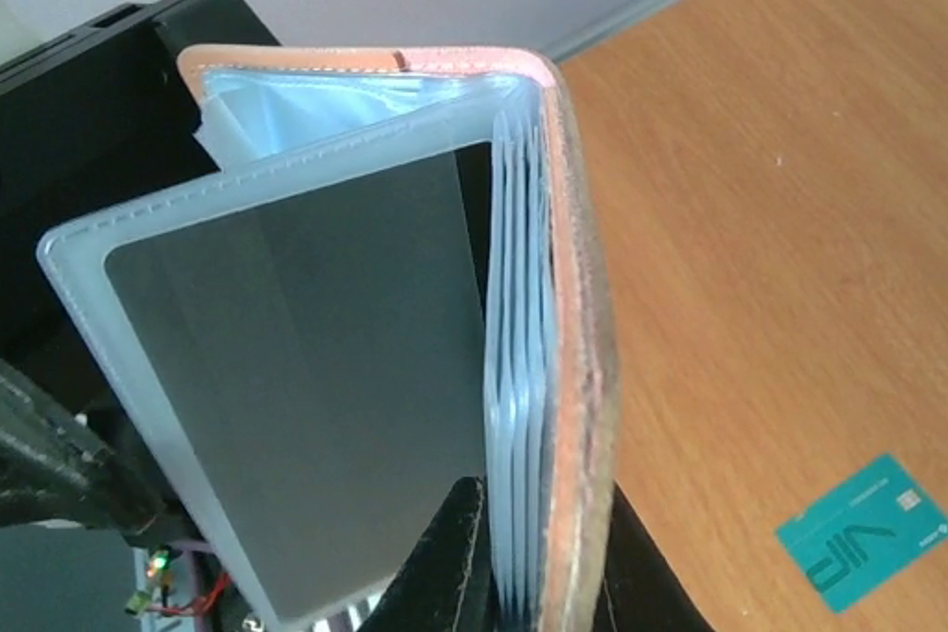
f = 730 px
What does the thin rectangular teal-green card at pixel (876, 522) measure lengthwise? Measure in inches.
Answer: It's about 3.3 in long.
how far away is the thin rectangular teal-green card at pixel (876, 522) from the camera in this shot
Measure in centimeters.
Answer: Maybe 41.8 cm.
